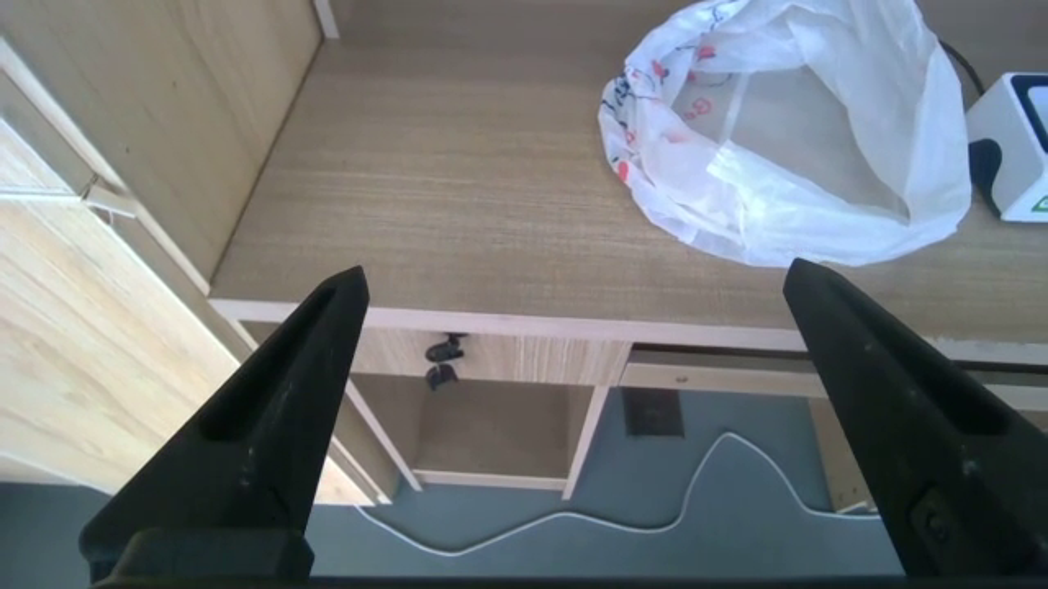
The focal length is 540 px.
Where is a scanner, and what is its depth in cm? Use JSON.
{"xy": [1014, 148], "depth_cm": 43.3}
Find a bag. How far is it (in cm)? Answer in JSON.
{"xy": [786, 139], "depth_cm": 48.8}
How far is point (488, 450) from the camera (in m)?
0.91
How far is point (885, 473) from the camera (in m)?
0.09
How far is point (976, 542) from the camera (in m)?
0.07
